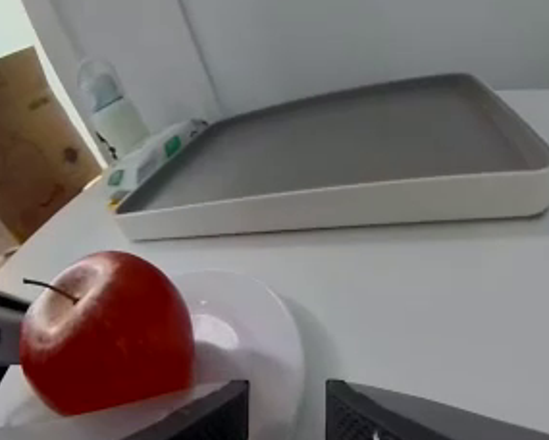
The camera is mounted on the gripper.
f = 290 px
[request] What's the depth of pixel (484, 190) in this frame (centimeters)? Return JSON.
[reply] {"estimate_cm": 14.8}
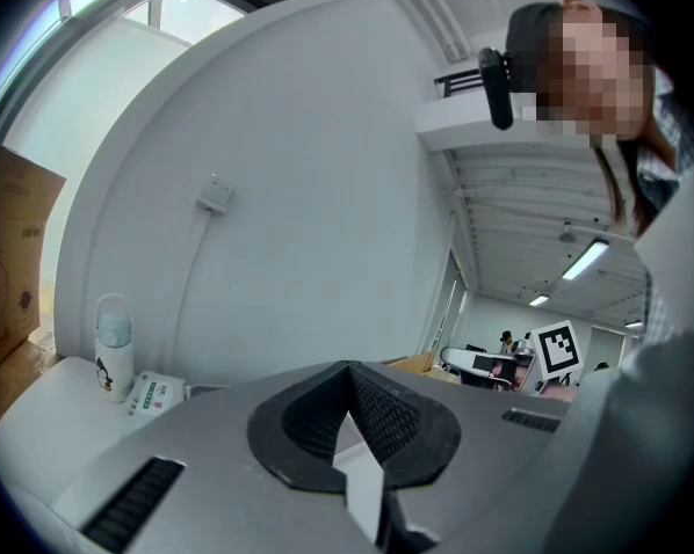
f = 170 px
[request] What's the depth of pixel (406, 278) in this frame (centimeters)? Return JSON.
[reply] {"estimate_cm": 124.6}
